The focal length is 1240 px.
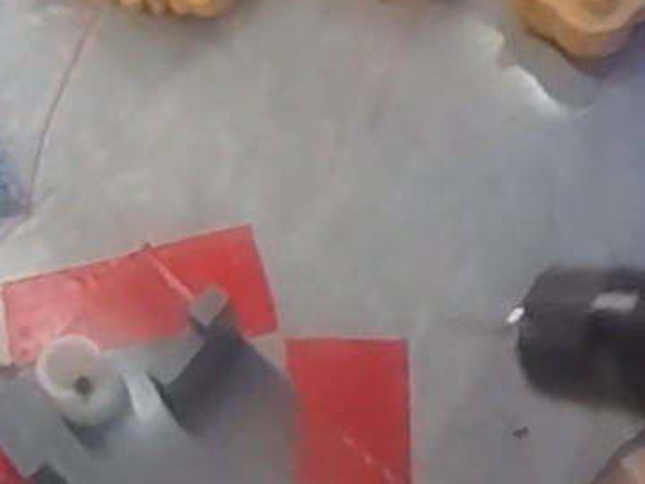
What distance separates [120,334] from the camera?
476mm

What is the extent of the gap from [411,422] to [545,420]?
0.166 ft

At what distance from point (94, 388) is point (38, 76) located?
14.6 cm

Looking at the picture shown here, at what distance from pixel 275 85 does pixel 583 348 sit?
26.9 cm

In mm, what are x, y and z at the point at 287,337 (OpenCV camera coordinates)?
(-13, 37, 479)

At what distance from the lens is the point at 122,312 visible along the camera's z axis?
482 mm

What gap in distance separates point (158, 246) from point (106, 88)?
73 millimetres

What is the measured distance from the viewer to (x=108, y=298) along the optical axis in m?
0.483

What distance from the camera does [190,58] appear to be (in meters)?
0.527

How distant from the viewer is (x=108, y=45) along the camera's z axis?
1.722 feet

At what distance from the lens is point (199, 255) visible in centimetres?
49.3

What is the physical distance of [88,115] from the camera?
515mm

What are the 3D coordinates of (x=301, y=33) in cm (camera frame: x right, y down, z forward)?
(-0.8, -8.8, 53.3)

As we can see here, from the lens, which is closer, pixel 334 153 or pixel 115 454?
pixel 115 454

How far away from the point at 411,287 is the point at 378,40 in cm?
11.3

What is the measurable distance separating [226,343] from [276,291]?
35mm

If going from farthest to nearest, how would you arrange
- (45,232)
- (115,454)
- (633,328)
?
(45,232) > (115,454) > (633,328)

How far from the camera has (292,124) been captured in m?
0.516

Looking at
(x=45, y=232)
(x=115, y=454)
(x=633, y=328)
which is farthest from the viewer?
(x=45, y=232)

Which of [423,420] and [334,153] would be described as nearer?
[423,420]

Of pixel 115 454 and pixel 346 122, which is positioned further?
pixel 346 122

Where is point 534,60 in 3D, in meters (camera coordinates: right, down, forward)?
(0.090, -0.076, 0.525)

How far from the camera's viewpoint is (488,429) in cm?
46.0
